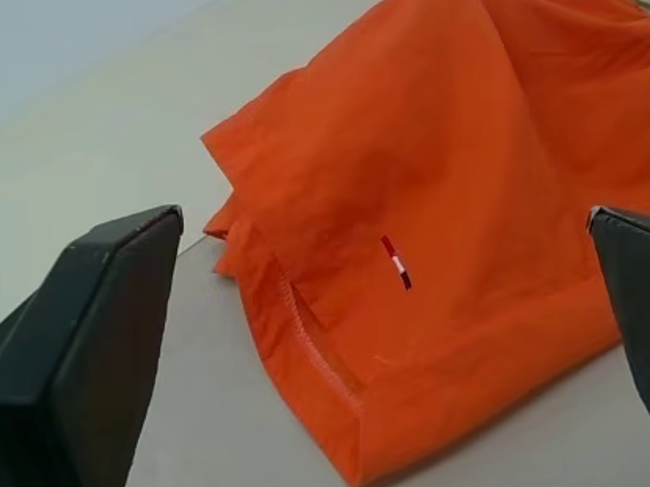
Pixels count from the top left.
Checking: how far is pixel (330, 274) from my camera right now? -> 28.7 cm
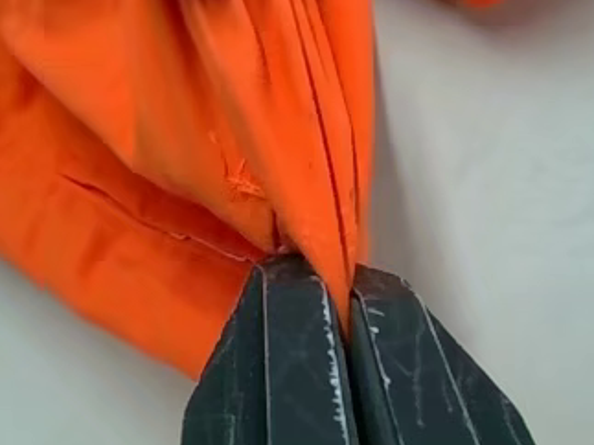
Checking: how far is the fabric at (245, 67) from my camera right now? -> 9.7 cm
